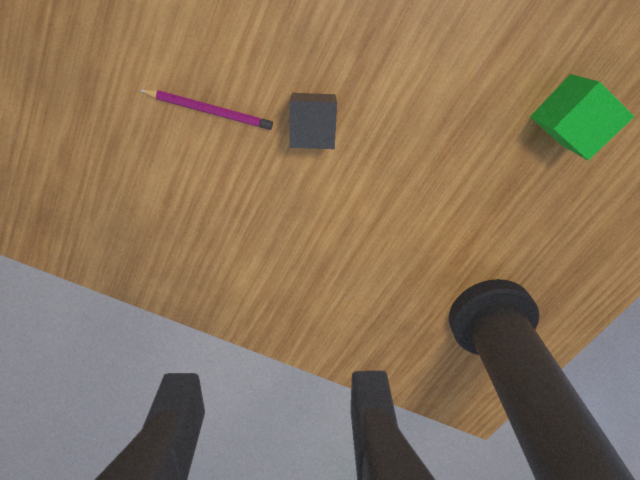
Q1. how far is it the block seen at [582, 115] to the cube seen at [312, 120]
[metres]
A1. roughly 0.205 m

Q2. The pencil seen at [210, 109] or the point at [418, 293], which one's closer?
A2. the pencil seen at [210, 109]

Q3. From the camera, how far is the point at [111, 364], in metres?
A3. roughly 1.466 m

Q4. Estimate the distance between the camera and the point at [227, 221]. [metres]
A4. roughly 0.416 m

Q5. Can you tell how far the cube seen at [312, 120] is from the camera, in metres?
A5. roughly 0.336 m

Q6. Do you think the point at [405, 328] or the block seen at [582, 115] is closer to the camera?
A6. the block seen at [582, 115]

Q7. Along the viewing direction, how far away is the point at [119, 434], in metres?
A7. roughly 1.634 m

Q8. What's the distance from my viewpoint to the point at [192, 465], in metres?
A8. roughly 1.724 m

